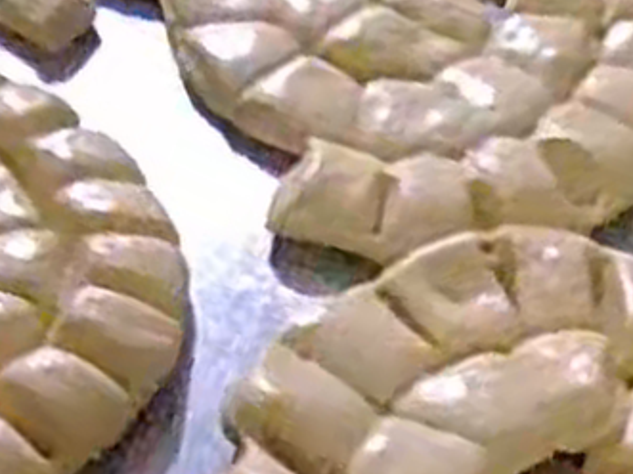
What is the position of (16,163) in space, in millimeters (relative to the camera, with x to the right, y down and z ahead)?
(-122, -30, 610)

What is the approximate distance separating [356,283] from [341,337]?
3.5 centimetres

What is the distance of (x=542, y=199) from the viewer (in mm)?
611

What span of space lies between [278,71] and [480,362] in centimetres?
18.5

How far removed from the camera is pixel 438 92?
66.3 cm

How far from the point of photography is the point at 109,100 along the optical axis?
67.1 cm

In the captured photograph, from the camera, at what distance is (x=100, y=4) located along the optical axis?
2.363 ft

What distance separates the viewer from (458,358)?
55.6 centimetres

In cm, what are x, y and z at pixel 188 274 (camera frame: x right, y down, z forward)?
(-5.0, 1.5, 59.0)

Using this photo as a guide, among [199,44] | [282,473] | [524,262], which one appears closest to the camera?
[282,473]

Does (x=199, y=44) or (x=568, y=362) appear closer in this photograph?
(x=568, y=362)

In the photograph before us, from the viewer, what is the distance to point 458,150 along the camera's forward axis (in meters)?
0.640

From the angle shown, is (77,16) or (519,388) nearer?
(519,388)

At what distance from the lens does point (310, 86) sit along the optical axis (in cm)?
66.5

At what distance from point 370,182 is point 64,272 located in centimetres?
12.9

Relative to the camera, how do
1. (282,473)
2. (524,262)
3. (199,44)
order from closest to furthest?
1. (282,473)
2. (524,262)
3. (199,44)

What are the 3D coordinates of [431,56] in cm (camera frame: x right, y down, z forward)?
(5.2, -8.1, 68.1)

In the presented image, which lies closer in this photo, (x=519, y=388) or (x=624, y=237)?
(x=519, y=388)

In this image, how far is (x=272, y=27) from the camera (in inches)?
27.09

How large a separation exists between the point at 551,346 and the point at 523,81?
0.155 meters

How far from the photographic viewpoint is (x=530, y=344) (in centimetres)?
56.0

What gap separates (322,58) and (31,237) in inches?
6.53

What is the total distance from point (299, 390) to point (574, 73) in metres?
0.222
